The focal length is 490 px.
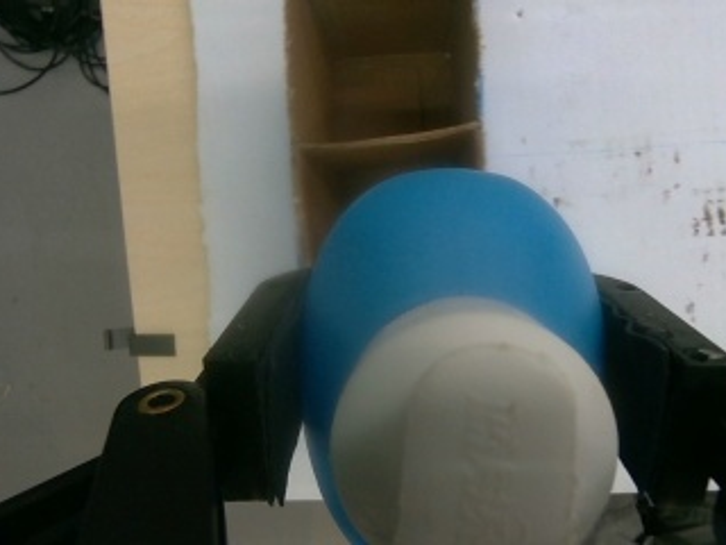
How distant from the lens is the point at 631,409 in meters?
0.081

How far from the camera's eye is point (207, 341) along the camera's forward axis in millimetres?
465

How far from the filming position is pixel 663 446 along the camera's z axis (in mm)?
73

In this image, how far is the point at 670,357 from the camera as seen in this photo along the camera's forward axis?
7.3 centimetres

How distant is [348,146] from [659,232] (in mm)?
292

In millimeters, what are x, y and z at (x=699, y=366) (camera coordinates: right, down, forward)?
(49, 14, 69)

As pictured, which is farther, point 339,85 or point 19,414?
point 19,414

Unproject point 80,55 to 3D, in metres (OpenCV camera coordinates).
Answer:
(-0.627, -0.484, 1.131)

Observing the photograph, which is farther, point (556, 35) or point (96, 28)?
point (96, 28)

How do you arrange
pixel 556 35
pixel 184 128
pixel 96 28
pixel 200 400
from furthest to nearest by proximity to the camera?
pixel 96 28 > pixel 184 128 > pixel 556 35 > pixel 200 400

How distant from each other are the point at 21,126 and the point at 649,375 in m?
1.412

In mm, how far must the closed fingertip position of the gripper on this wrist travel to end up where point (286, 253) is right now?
335

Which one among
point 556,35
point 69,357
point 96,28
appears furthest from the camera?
point 69,357

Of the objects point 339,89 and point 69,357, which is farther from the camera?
point 69,357

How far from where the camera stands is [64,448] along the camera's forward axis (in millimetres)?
1229

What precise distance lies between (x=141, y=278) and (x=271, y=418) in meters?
0.437

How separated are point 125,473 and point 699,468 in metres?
0.081

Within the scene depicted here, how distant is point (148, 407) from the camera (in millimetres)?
68

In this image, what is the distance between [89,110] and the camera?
3.742ft

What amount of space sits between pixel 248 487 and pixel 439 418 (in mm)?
36

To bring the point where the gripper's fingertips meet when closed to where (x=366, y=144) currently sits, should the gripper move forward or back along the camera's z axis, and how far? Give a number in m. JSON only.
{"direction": "forward", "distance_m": 0.143}

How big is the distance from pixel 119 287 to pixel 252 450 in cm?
121.6

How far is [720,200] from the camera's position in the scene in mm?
387

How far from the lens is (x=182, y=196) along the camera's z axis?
452mm

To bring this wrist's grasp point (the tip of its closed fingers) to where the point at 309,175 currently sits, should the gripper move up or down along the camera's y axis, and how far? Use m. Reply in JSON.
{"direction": "up", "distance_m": 0.062}

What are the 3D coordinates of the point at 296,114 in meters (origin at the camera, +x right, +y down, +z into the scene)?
(-0.035, -0.083, 0.260)

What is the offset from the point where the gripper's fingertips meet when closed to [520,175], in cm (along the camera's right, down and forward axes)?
(11.6, -8.8, 29.1)
